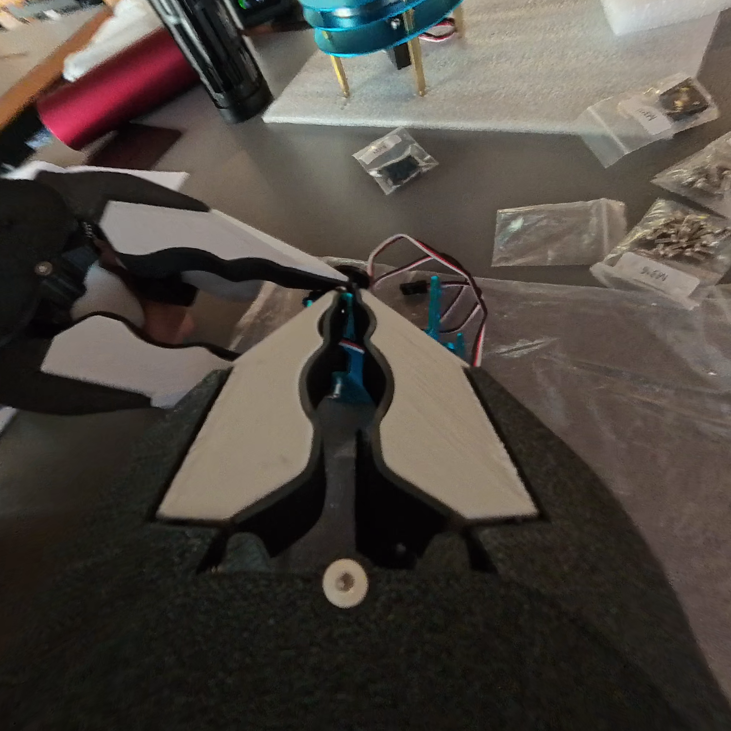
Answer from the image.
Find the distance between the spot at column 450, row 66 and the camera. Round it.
approximately 28cm
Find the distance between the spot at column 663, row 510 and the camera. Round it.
approximately 14cm
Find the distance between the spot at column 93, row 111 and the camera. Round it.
approximately 40cm
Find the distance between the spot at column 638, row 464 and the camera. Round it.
approximately 15cm
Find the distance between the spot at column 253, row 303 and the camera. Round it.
approximately 25cm
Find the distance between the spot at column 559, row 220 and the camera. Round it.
approximately 20cm
